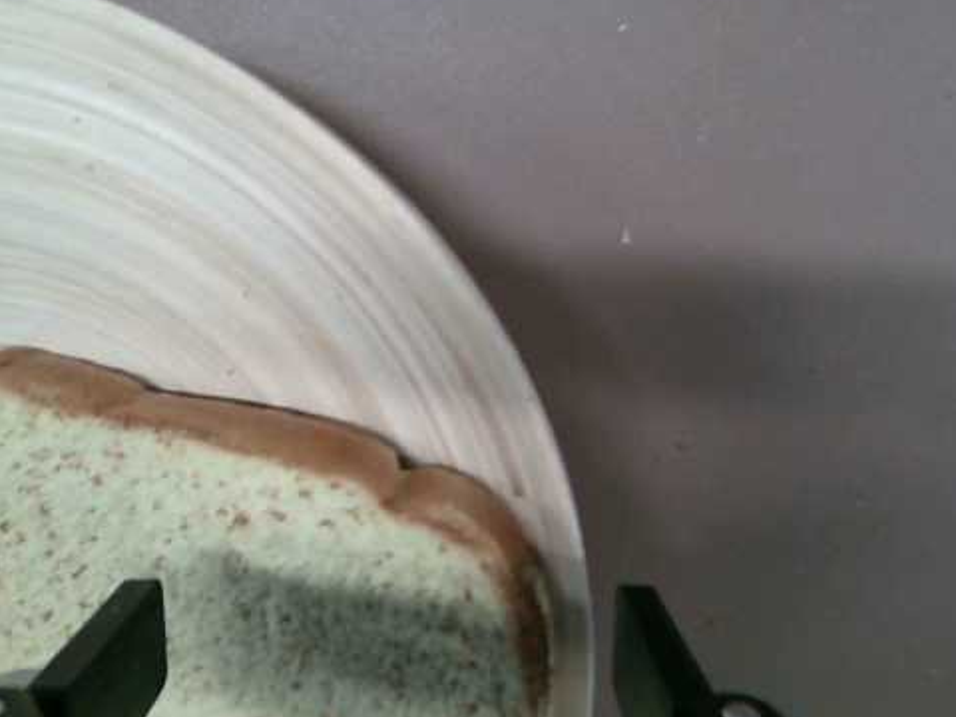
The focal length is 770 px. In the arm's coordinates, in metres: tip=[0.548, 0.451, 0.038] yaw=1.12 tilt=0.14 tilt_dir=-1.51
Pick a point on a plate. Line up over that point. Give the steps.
Plate: at (40, 170)
Spot straight below the gripper: (396, 602)
Gap right in the picture ~ -0.078 m
Gap up in the picture ~ 0.091 m
Picture right, in the arm's axes = (cos(yaw), sin(yaw)) = (cos(1.12), sin(1.12)) = (0.436, 0.900)
Picture up, in the arm's axes = (-sin(yaw), cos(yaw)) = (-0.900, 0.436)
Move = gap right * picture right + gap up * picture up = -0.078 * (0.436, 0.900) + 0.091 * (-0.900, 0.436) = (-0.116, -0.031) m
New position = tip + move = (0.548, 0.451) + (-0.116, -0.031) = (0.432, 0.420) m
Length of the move = sqrt((-0.116)**2 + (-0.031)**2) = 0.120 m
Lined up to begin with (within 0.02 m)? 0.120 >= 0.02, so no
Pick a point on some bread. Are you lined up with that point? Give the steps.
Bread: at (355, 596)
Spot straight below the gripper: (396, 602)
Gap right in the picture ~ -0.007 m
Gap up in the picture ~ 0.005 m
Picture right, in the arm's axes = (cos(yaw), sin(yaw)) = (cos(1.12), sin(1.12)) = (0.436, 0.900)
Picture up, in the arm's axes = (-sin(yaw), cos(yaw)) = (-0.900, 0.436)
Move = gap right * picture right + gap up * picture up = -0.007 * (0.436, 0.900) + 0.005 * (-0.900, 0.436) = (-0.008, -0.004) m
New position = tip + move = (0.548, 0.451) + (-0.008, -0.004) = (0.540, 0.447) m
Length of the move = sqrt((-0.008)**2 + (-0.004)**2) = 0.009 m
Lined up (within 0.02 m)? 0.009 < 0.02, so yes
